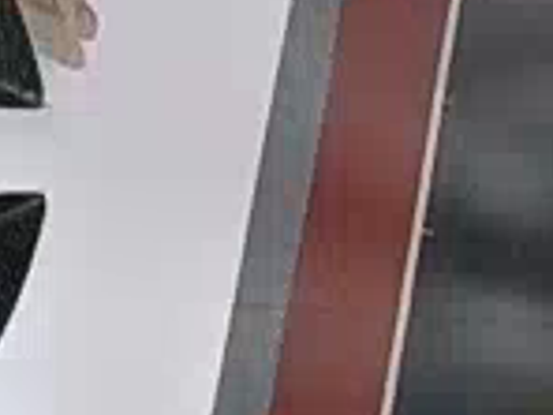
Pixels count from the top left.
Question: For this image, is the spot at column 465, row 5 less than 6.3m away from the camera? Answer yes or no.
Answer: Yes

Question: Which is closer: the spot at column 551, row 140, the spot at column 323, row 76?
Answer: That's the spot at column 323, row 76.

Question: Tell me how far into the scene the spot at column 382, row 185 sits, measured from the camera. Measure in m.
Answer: Approximately 2.74m.

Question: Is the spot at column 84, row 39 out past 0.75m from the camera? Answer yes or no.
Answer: No

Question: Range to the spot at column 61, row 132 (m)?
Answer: Around 0.36m.

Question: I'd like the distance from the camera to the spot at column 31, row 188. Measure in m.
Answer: It's 0.35m away.

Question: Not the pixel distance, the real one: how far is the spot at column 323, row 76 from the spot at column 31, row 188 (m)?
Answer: Roughly 1.96m.

